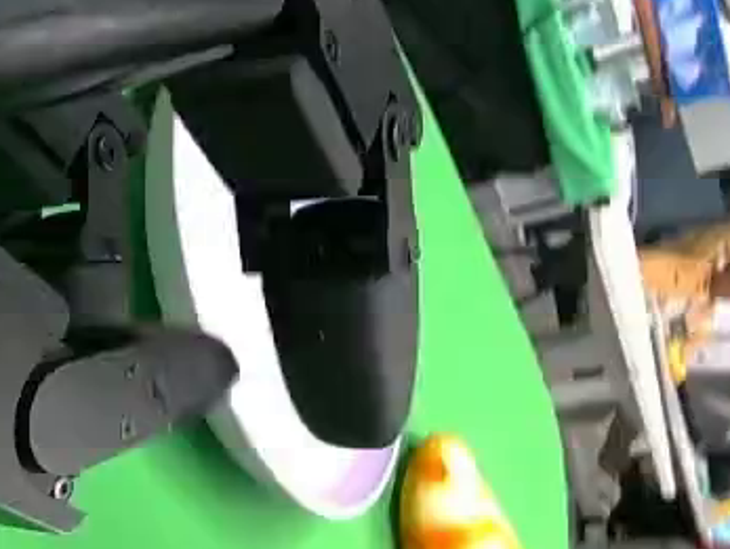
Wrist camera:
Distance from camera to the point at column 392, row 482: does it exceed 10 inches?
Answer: yes
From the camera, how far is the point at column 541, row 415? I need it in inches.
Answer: Around 31.2 inches.
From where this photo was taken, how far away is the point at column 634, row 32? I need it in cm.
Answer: Its depth is about 111.0 centimeters.
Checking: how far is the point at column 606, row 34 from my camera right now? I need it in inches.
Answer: That's 39.8 inches.
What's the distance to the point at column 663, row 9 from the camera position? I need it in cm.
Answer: 105.7 centimeters.
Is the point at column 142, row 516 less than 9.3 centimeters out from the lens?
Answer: no
